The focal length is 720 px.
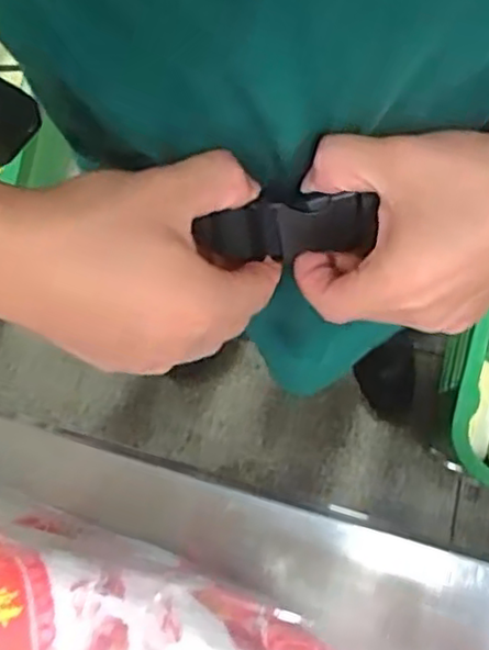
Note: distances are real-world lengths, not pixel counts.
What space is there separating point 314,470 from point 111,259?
110.7 cm

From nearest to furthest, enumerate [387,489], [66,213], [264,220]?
[66,213]
[264,220]
[387,489]

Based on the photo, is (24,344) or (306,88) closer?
(306,88)

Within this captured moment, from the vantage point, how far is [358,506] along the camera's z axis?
51.47 inches

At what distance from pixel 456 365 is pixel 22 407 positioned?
77.0 centimetres

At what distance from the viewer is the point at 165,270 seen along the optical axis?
28.2 cm

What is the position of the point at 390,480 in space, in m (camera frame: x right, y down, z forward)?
(0.264, 0.278, 1.318)

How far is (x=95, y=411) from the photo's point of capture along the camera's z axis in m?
1.331

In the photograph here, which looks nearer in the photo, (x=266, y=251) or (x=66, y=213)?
(x=66, y=213)

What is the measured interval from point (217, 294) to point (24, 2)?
0.133 m

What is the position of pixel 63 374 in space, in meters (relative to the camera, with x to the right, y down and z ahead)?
(-0.328, 0.089, 1.343)

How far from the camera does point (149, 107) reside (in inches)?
11.48

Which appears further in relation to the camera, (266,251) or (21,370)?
(21,370)

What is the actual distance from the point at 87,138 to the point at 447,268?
198 millimetres

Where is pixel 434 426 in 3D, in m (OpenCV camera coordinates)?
(0.351, 0.186, 1.336)

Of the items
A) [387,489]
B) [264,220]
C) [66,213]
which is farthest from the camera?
[387,489]

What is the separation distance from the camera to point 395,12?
234 millimetres

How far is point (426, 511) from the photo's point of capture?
4.279 ft

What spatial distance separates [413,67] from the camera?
262 millimetres

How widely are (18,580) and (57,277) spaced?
0.192 m

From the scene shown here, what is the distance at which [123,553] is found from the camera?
0.491 meters

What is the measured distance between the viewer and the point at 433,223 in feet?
0.929
